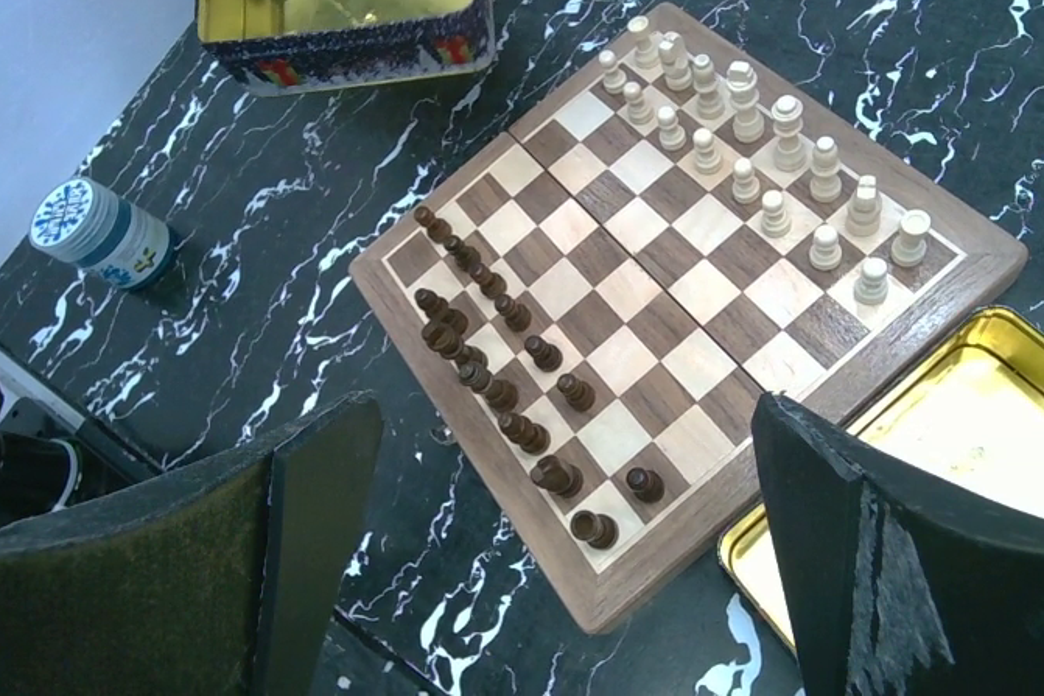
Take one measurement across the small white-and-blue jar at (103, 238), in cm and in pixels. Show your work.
True span ≈ 6.1 cm
Opposite edges: (87, 271), (123, 200)
Span in pixels = √((123 - 87)² + (271 - 200)²) = 80 px
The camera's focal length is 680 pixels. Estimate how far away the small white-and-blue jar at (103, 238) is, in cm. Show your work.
Distance = focal length × true span / span in pixels = 680 × 6.1 / 80 = 51.9 cm
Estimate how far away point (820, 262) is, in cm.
34.9
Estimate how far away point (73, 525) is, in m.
0.074
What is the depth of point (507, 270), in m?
0.413
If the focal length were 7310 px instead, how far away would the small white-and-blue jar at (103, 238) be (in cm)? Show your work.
Distance = focal length × true span / span in pixels = 7310 × 6.1 / 80 = 557.4 cm
